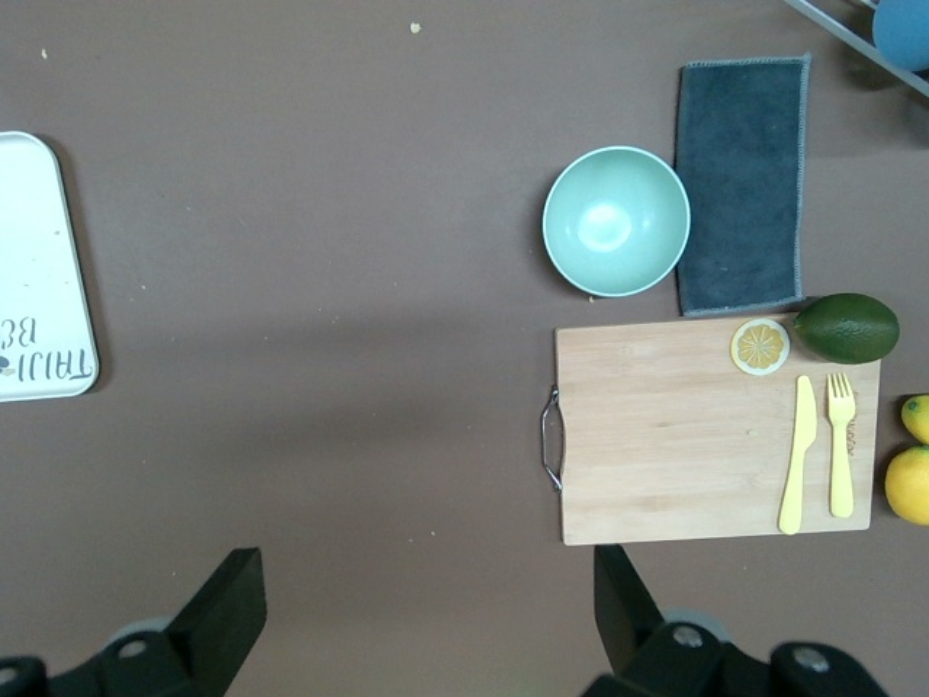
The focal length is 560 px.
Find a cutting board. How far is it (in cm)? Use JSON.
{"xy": [678, 436], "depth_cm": 58.6}
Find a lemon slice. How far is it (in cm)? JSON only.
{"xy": [759, 347], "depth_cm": 56.5}
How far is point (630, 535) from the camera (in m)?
0.605
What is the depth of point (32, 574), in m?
0.627
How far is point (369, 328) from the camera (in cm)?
57.6
